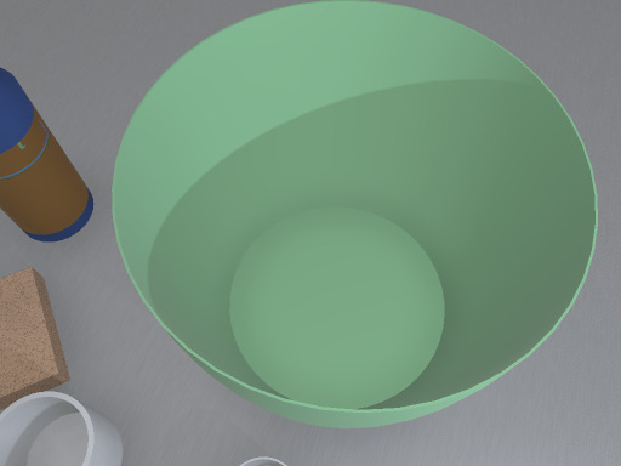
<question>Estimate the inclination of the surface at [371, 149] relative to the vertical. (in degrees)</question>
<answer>13°.</answer>
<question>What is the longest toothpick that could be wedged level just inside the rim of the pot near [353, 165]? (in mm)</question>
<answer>252 mm.</answer>
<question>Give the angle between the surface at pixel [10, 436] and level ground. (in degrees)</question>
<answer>90°.</answer>
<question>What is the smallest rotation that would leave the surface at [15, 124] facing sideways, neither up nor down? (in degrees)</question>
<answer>0°.</answer>
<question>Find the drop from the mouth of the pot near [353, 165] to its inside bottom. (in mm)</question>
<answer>200 mm.</answer>
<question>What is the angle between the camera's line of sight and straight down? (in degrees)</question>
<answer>27°.</answer>
